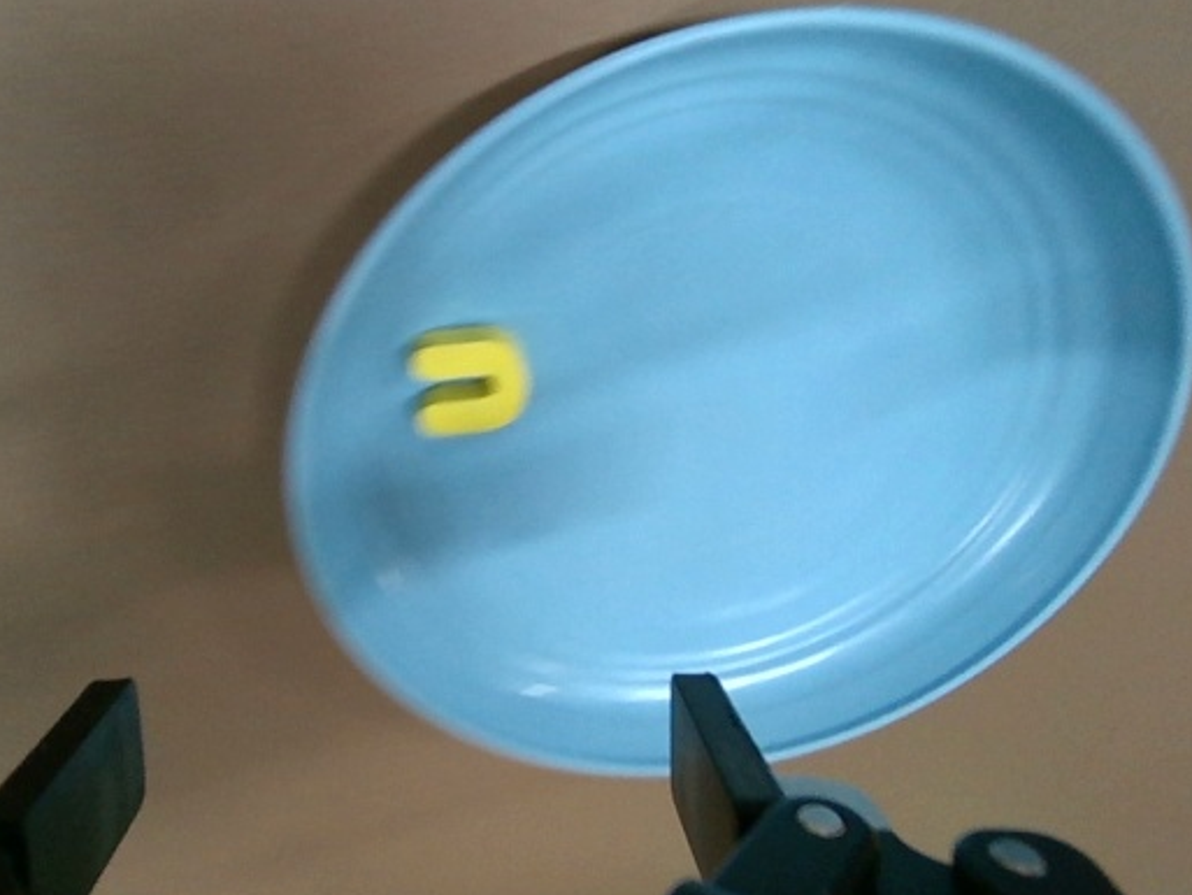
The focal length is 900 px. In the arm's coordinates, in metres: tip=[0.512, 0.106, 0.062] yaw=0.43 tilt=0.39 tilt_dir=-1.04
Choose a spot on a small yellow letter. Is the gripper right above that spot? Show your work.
Small yellow letter: at (470, 382)
Spot straight below the gripper: (409, 496)
Offset right in the image ≈ 0.015 m
Offset up in the image ≈ 0.030 m
Image right, in the arm's axes = (cos(yaw), sin(yaw)) = (cos(0.43), sin(0.43)) = (0.909, 0.417)
Image up, in the arm's axes = (-sin(yaw), cos(yaw)) = (-0.417, 0.909)
Move = offset right * image right + offset up * image up = 0.015 * (0.909, 0.417) + 0.030 * (-0.417, 0.909) = (0.001, 0.034) m
Goal = tip + move = (0.512, 0.106) + (0.001, 0.034) = (0.513, 0.140) m
Distance to move = sqrt(0.001^2 + 0.034^2) = 0.034 m
Lined up (within 0.02 m)? 0.034 >= 0.02, so no
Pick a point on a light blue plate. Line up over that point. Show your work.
Light blue plate: at (835, 382)
Spot straight below the gripper: (409, 496)
Offset right in the image ≈ 0.101 m
Offset up in the image ≈ 0.024 m
Image right, in the arm's axes = (cos(yaw), sin(yaw)) = (cos(0.43), sin(0.43)) = (0.909, 0.417)
Image up, in the arm's axes = (-sin(yaw), cos(yaw)) = (-0.417, 0.909)
Move = offset right * image right + offset up * image up = 0.101 * (0.909, 0.417) + 0.024 * (-0.417, 0.909) = (0.082, 0.064) m
Goal = tip + move = (0.512, 0.106) + (0.082, 0.064) = (0.594, 0.170) m
Distance to move = sqrt(0.082^2 + 0.064^2) = 0.104 m
Lined up to begin with (within 0.02 m)? 0.104 >= 0.02, so no
